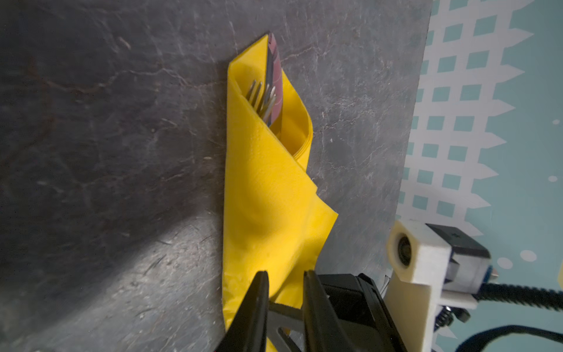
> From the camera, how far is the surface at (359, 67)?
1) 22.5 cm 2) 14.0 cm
1) 22.5 cm
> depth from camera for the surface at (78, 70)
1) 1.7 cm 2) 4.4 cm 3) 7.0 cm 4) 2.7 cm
3) 7.0 cm
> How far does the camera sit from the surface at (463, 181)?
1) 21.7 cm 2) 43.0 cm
2) 43.0 cm
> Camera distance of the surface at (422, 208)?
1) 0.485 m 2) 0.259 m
1) 0.485 m
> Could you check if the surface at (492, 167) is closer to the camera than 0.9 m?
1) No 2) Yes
2) Yes
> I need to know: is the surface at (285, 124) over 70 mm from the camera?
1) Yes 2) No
1) Yes
